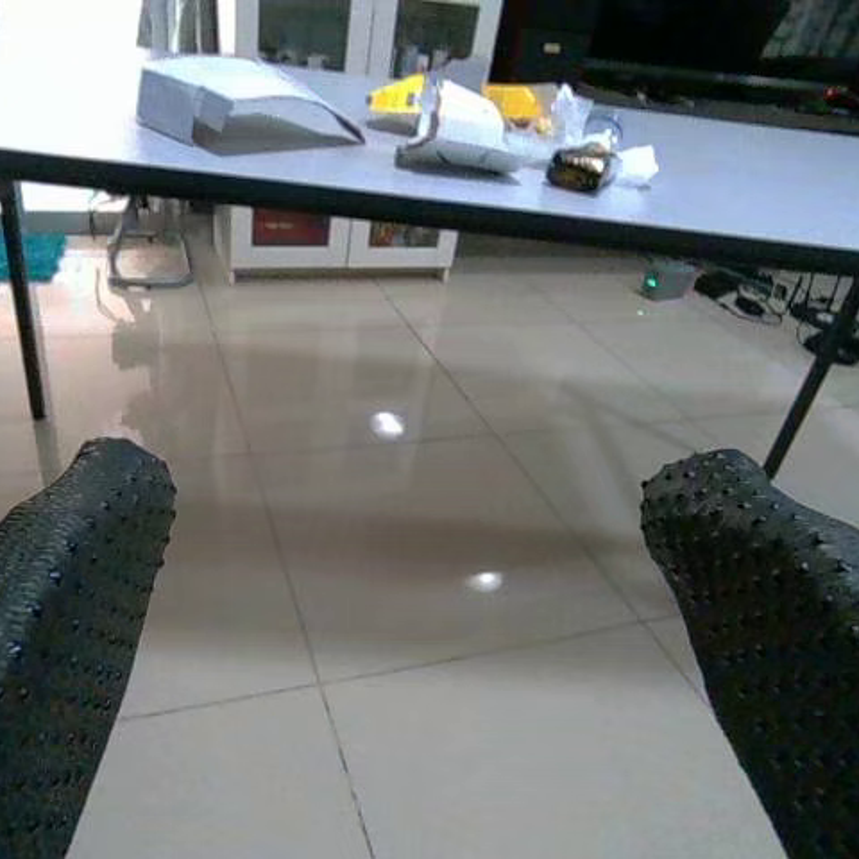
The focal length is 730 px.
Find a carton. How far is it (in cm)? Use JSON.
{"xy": [231, 101], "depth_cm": 60.0}
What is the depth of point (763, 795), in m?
0.076
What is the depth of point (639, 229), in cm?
61.0
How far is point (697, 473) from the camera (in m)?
0.096
